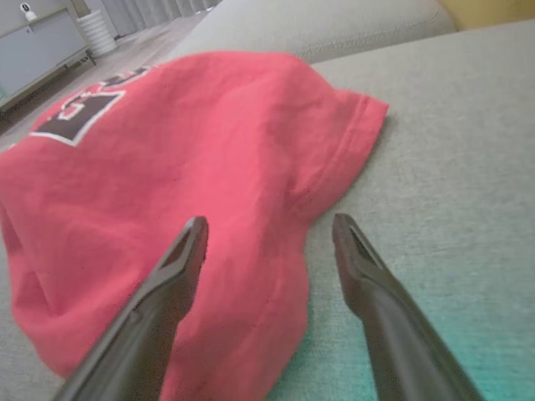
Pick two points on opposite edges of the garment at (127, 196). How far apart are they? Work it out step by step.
Physical size ≈ 14.1 cm
Edge pixels: (5, 151), (304, 263)
Size in the image = √((304 - 5)² + (263 - 151)²) = 319 px
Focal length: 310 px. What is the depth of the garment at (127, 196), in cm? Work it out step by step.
Distance = focal length · physical size / size in the image = 310 · 14.1 / 319 = 13.7 cm
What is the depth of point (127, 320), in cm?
6.9
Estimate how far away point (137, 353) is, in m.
0.06
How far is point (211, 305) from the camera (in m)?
0.10
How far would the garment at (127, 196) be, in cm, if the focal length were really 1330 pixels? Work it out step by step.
Distance = focal length · physical size / size in the image = 1330 · 14.1 / 319 = 58.8 cm
